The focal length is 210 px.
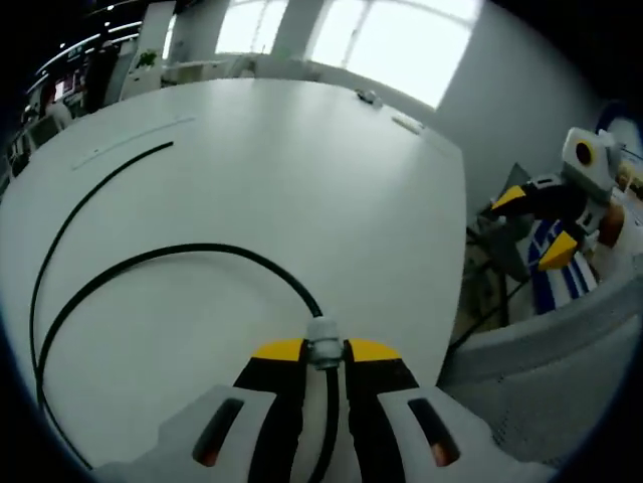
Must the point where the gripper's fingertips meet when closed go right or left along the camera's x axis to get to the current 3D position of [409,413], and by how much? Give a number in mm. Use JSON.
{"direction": "right", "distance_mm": 22}

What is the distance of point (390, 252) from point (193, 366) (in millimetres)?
213

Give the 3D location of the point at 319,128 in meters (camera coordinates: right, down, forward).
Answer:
(-0.010, -0.264, 0.442)

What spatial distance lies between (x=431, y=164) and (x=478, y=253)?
5.497 ft

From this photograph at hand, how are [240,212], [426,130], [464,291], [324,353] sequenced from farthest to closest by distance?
[464,291] > [426,130] > [240,212] > [324,353]

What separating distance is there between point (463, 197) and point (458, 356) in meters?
0.44

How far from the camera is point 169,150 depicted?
24.0 centimetres

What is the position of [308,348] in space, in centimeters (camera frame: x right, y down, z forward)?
(-0.9, 5.9, 10.9)

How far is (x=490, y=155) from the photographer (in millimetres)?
1455

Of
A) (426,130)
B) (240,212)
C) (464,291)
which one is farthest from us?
(464,291)

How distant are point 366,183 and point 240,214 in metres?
0.20

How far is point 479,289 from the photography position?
1.39m

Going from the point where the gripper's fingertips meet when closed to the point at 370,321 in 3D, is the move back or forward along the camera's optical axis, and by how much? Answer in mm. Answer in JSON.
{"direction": "forward", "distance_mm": 48}

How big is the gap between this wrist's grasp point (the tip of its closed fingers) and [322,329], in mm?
10

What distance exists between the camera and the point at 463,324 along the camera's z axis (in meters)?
1.16

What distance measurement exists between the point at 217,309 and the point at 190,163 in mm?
210

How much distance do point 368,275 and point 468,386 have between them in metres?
0.14

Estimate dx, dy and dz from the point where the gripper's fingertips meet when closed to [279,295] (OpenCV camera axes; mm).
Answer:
(-38, -18, 41)

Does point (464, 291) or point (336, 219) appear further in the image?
point (464, 291)

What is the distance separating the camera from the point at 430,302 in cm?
19.4

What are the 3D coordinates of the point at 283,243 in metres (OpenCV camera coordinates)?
(-0.037, 0.000, 0.192)

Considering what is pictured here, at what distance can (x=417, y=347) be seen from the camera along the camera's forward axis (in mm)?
156

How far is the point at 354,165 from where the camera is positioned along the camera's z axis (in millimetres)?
347

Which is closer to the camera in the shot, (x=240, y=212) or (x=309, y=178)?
(x=240, y=212)

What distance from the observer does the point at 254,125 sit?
363 millimetres

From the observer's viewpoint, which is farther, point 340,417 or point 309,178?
point 309,178

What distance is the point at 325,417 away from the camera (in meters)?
0.10
